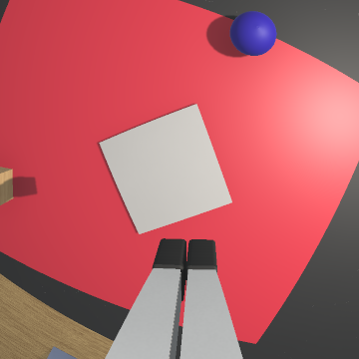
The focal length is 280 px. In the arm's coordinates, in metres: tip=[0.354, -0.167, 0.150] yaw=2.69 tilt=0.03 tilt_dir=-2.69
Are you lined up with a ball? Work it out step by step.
Ball: at (252, 33)
Where the gripper would land: (194, 164)
Error right in the picture ≈ 0.047 m
Error up in the picture ≈ 0.121 m
Picture right, in the arm's axes = (cos(yaw), sin(yaw)) = (cos(2.69), sin(2.69)) = (-0.900, 0.436)
Picture up, in the arm's axes = (-sin(yaw), cos(yaw)) = (-0.436, -0.900)
Move = error right · picture right + error up · picture up = 0.047 · (-0.900, 0.436) + 0.121 · (-0.436, -0.900) = (-0.095, -0.088) m
Target = tip + move = (0.354, -0.167) + (-0.095, -0.088) = (0.259, -0.255) m
Length of the move = √((-0.095)² + (-0.088)²) = 0.129 m
Lined up (within 0.02 m)? 0.129 ≥ 0.02, so no
